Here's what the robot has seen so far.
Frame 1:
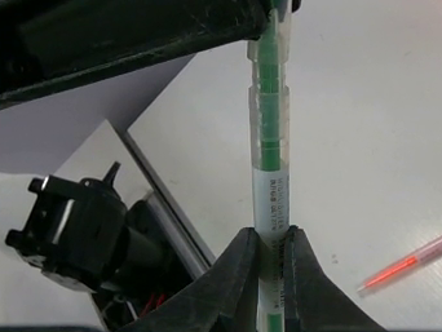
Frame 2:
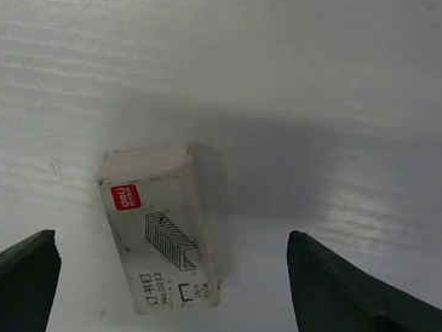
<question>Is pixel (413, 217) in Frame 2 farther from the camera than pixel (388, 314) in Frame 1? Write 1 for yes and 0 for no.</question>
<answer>0</answer>
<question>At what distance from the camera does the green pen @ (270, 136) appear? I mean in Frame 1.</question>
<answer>12.7 cm</answer>
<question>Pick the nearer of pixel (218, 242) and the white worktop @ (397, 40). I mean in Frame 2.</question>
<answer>the white worktop @ (397, 40)</answer>
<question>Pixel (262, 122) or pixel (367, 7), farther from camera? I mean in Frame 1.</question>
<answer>pixel (367, 7)</answer>
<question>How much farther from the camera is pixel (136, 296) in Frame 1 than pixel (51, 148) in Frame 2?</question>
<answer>34.2 cm</answer>
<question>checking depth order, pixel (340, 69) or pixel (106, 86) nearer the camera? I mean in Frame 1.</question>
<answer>pixel (340, 69)</answer>
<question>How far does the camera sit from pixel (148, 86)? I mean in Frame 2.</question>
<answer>15.0 cm</answer>
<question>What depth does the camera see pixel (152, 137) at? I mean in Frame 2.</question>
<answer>15.6 cm</answer>
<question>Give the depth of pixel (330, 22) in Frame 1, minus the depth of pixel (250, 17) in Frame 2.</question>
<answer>42.0 cm</answer>
